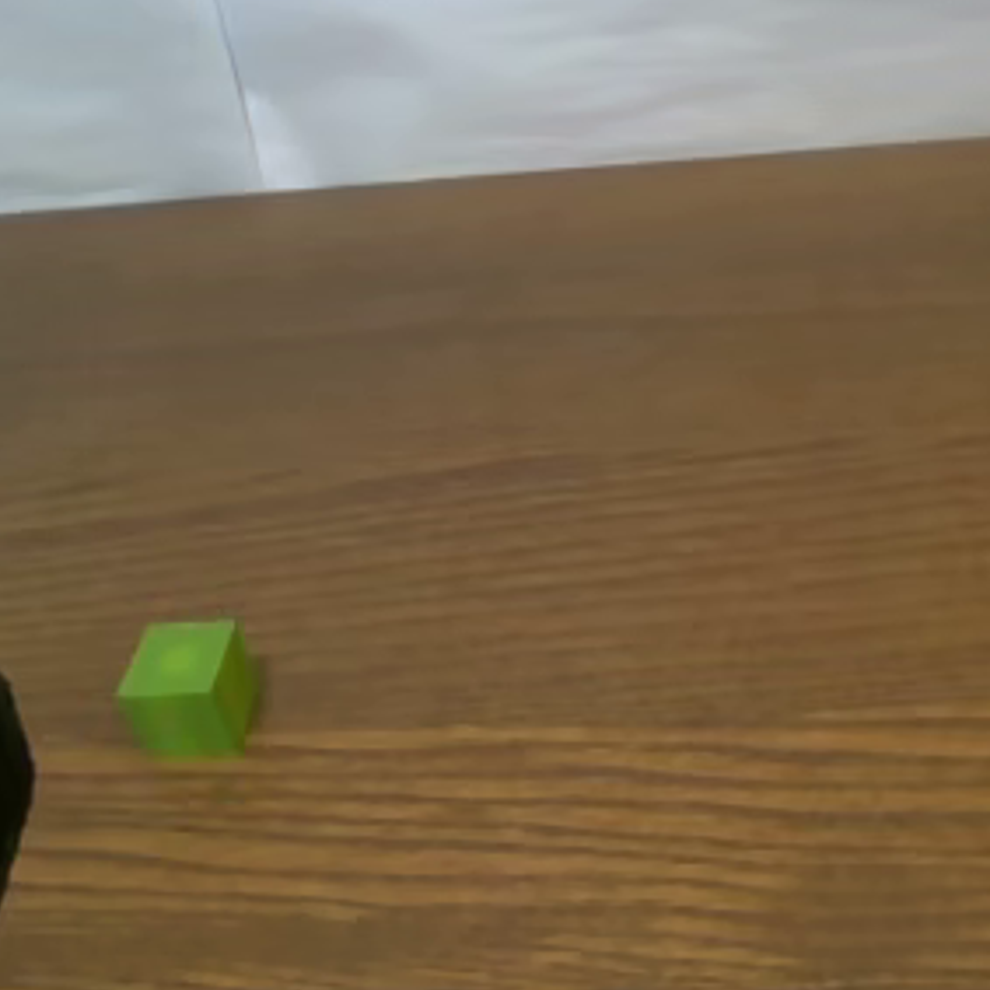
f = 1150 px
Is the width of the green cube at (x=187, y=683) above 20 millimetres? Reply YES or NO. YES
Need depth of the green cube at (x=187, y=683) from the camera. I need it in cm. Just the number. 30.6
